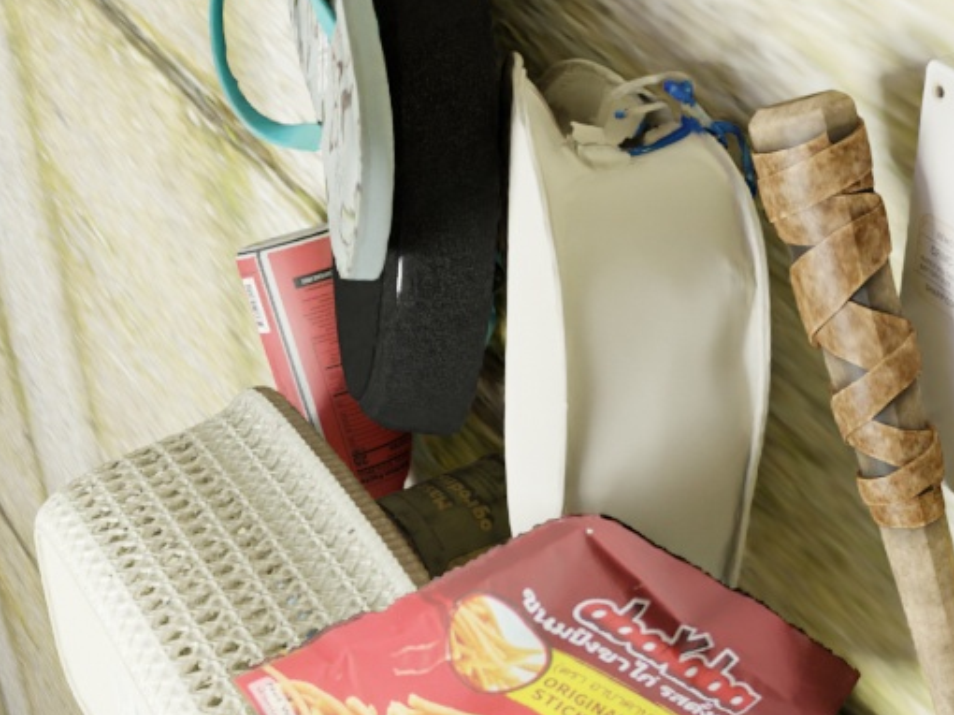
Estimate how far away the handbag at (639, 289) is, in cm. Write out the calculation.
Endpoints: (676, 73), (662, 546)
Actual size ≈ 17.7 cm
Size in pixels = sqrt((676 - 662)^2 + (546 - 73)^2) = 473 px
Focal length ≈ 1720 px
Distance = focal length * actual size / size in pixels = 1720 * 17.7 / 473 = 64.4 cm
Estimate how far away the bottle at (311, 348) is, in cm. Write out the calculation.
Endpoints: (273, 239), (377, 497)
Actual size ≈ 14.9 cm
Size in pixels = sqrt((377 - 273)^2 + (497 - 239)^2) = 278 px
Distance = focal length * actual size / size in pixels = 1720 * 14.9 / 278 = 92.2 cm
